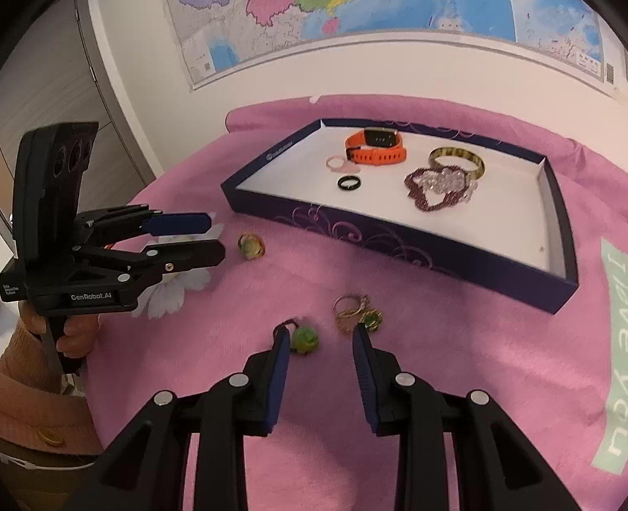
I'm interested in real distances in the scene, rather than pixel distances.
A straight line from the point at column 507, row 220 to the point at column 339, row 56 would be 36.1 cm long.
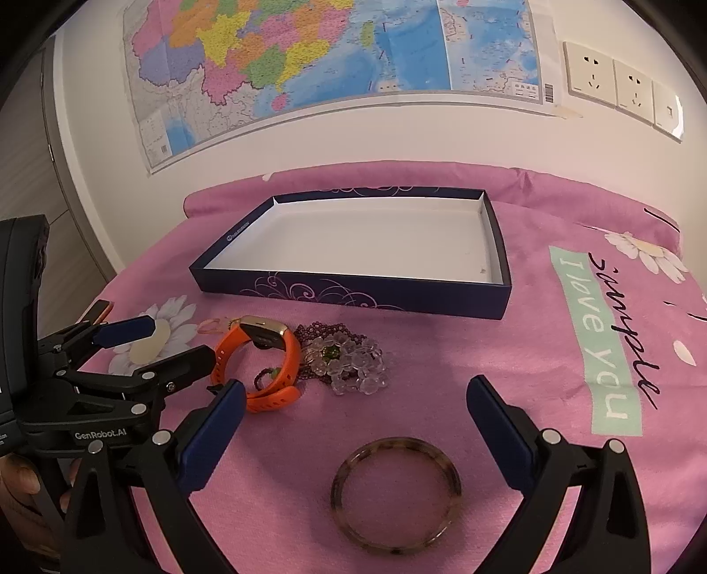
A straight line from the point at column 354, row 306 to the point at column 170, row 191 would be 71.1 cm long.
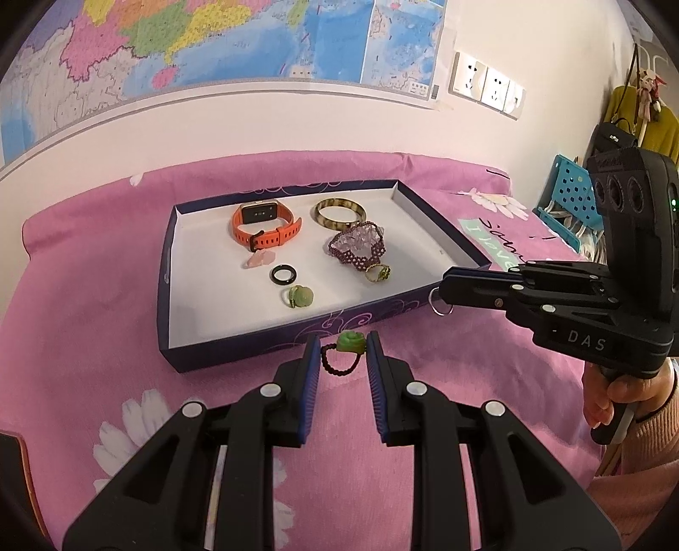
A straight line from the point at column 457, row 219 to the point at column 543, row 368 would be 24.2 cm long.
